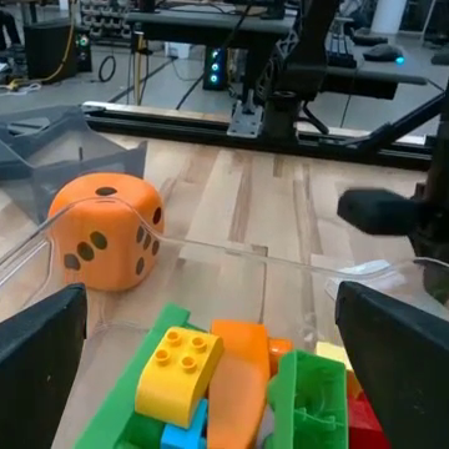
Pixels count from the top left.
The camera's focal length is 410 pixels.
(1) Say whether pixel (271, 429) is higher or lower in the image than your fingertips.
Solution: lower
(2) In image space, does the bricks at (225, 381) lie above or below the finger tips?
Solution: below
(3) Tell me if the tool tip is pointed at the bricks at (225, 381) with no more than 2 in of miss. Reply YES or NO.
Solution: NO
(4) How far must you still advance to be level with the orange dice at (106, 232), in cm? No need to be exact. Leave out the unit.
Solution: 20
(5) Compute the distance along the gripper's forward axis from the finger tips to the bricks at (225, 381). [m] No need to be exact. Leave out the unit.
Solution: 0.10
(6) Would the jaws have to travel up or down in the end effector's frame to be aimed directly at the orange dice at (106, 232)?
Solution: down
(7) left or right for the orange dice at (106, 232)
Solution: left
